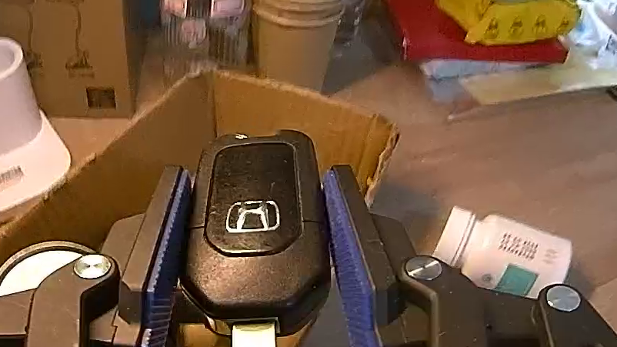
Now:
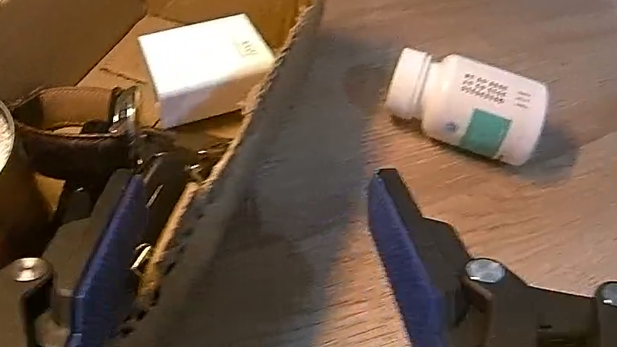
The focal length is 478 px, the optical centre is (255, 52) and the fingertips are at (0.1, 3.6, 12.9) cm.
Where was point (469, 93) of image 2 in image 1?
[505, 251]
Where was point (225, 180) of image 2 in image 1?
out of view
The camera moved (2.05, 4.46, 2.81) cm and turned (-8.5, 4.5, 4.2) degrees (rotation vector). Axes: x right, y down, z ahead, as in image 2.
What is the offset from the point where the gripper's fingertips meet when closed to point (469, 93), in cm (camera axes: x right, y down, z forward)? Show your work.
Same point in image 1: (505, 251)
Lens distortion: too large to triangulate
Estimated depth ≈ 19.9 cm
Right of the camera ≈ 9.6 cm
Down from the camera ≈ 1.8 cm
From the fingertips = (right, down, depth) - fingertips = (9.6, 1.8, 19.9) - (0.1, 3.6, 12.9) = (9.5, -1.8, 7.0) cm
Would the fingertips close on that exact spot? no
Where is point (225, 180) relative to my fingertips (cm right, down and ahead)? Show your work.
Same point in image 1: out of view, so can't triangulate
Estimated depth ≈ 13.9 cm
Right of the camera = (x - centre x) * depth / focal length = (225 - 255) * 13.9 / 478 = -0.9 cm
Down from the camera = (y - centre y) * depth / focal length = (180 - 52) * 13.9 / 478 = 3.7 cm
From the fingertips = (right, down, depth) - fingertips = (-0.9, 3.7, 13.9) - (0.1, 3.6, 12.9) = (-1.0, 0.1, 1.0) cm
Would the fingertips close on that exact spot? maybe
